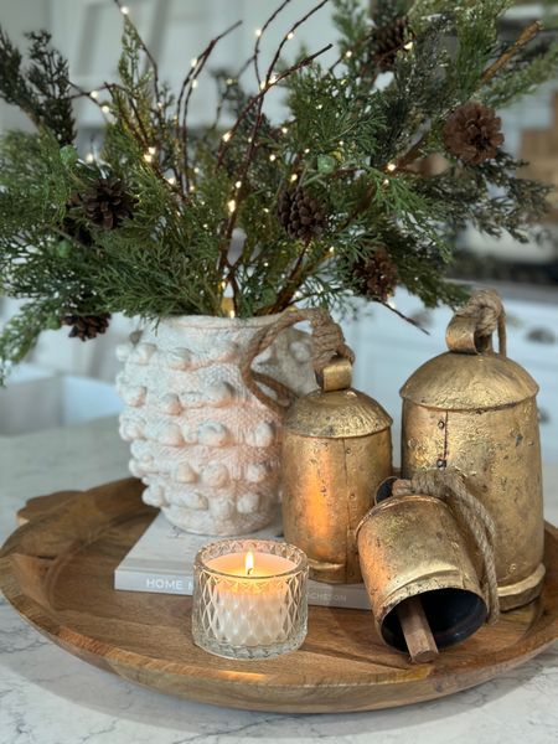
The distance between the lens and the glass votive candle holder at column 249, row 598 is 3.8 ft.
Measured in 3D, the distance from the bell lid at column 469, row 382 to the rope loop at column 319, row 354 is 0.4 ft.
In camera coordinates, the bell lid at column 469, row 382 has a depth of 4.0 ft.
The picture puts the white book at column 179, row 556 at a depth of 4.4 ft.
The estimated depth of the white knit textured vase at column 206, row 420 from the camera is 4.4 ft.
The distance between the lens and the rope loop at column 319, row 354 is 4.2 ft.
